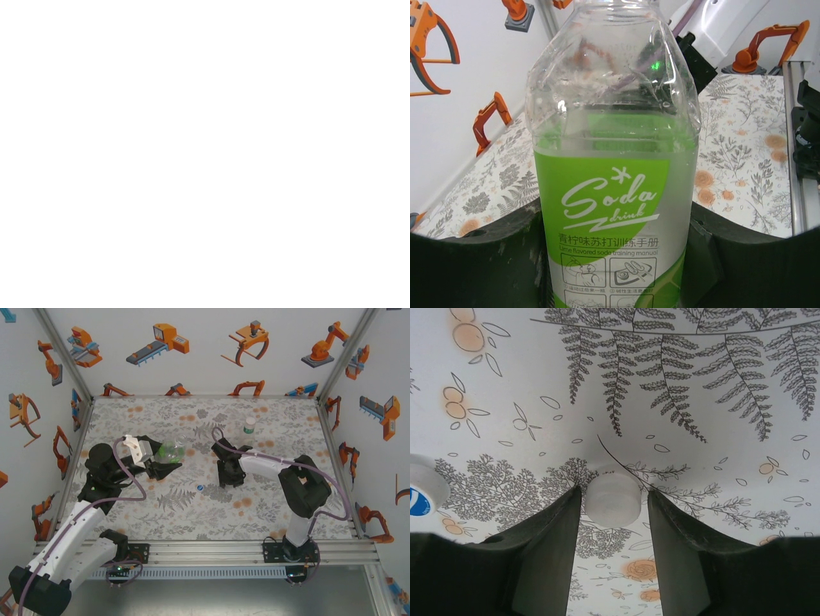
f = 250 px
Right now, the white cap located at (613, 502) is 13 millimeters from the gripper tips.
